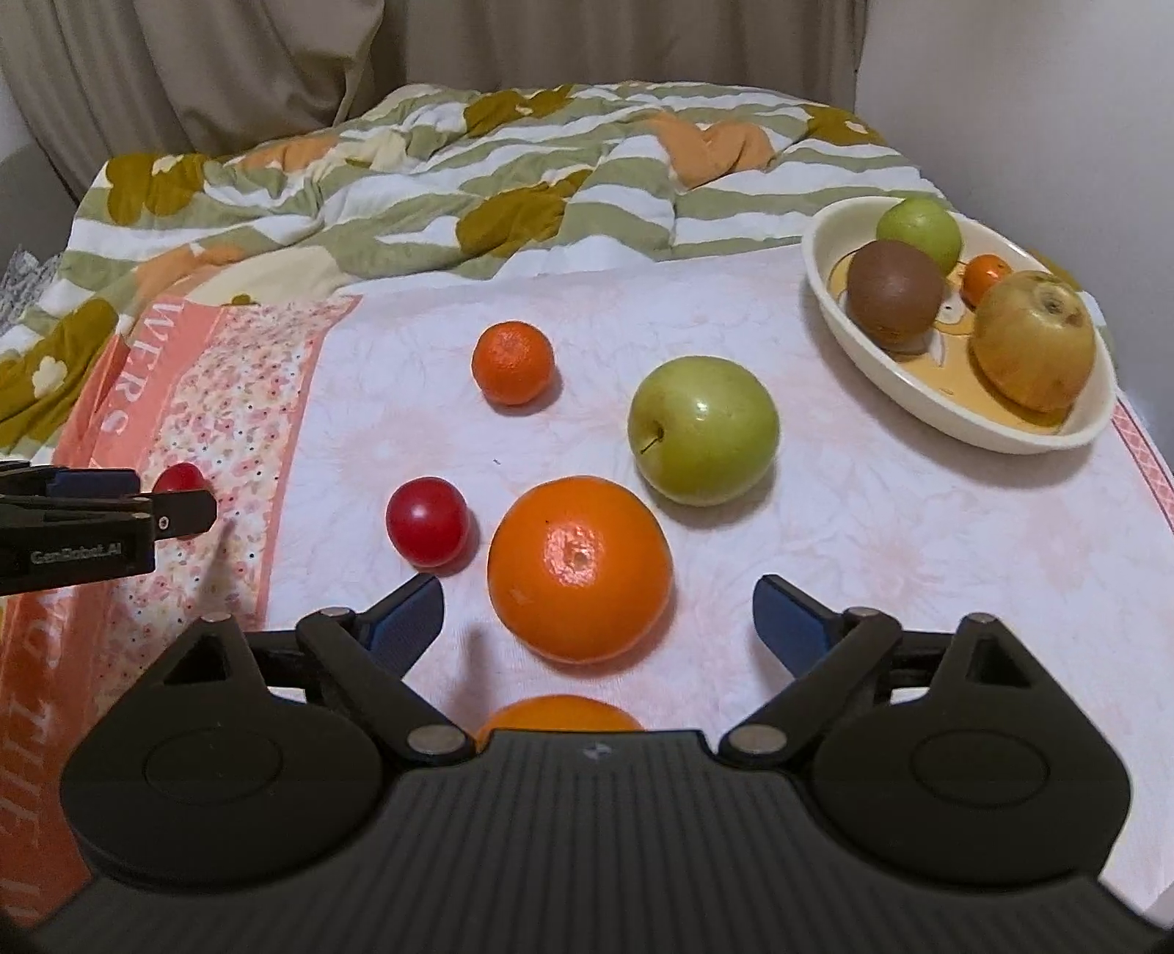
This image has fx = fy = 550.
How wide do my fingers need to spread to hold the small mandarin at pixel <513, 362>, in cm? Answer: My estimate is 3.6 cm.
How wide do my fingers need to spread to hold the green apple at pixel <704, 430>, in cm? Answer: My estimate is 5.3 cm.
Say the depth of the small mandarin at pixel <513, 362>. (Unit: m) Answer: Roughly 0.226 m from the viewpoint.
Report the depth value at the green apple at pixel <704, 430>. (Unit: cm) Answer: I'd say 17.9 cm.
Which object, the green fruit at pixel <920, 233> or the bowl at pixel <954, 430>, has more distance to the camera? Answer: That's the green fruit.
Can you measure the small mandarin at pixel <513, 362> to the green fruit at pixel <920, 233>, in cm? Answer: Estimated: 23.0 cm.
